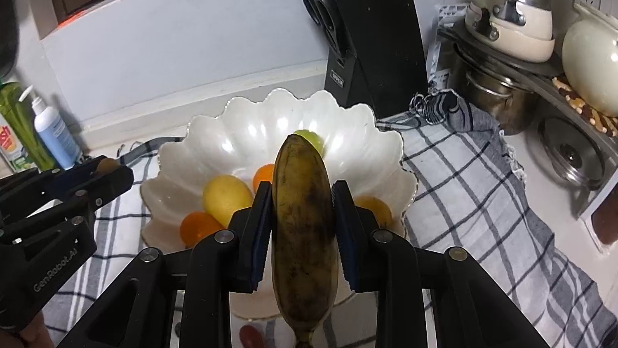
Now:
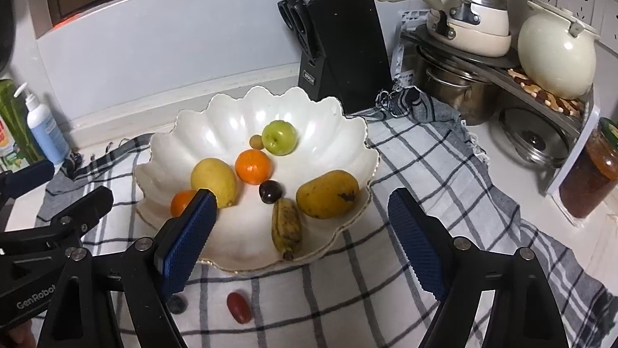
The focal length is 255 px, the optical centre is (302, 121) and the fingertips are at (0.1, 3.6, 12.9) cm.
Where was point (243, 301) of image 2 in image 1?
[257, 334]
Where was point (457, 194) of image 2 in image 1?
[492, 218]
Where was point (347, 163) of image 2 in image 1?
[378, 185]
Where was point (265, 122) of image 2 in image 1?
[287, 130]
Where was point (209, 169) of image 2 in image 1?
[222, 191]
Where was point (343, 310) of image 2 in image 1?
[362, 347]
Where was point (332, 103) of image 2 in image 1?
[364, 112]
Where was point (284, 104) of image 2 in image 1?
[309, 110]
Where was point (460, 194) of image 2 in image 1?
[496, 218]
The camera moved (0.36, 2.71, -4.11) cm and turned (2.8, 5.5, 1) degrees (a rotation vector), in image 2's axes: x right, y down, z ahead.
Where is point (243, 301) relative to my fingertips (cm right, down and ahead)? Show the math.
Same point in image 1: (257, 334)
Lens distortion: too large to triangulate
Estimated depth: about 18.7 cm
Right of the camera: about -5.4 cm
Down from the camera: about 16.5 cm
Offset = (right, down, depth) - fingertips = (-5.4, 16.5, 18.7) - (0.1, 3.6, 12.9) = (-5.5, 12.9, 5.8) cm
Between the fingers? no
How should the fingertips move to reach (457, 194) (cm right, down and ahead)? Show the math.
Same point in image 1: (492, 218)
Lens distortion: too large to triangulate
Estimated depth: about 27.7 cm
Right of the camera: about 20.1 cm
Down from the camera: about 9.4 cm
Offset = (right, down, depth) - fingertips = (20.1, 9.4, 27.7) - (0.1, 3.6, 12.9) = (20.0, 5.8, 14.8) cm
Between the fingers? no
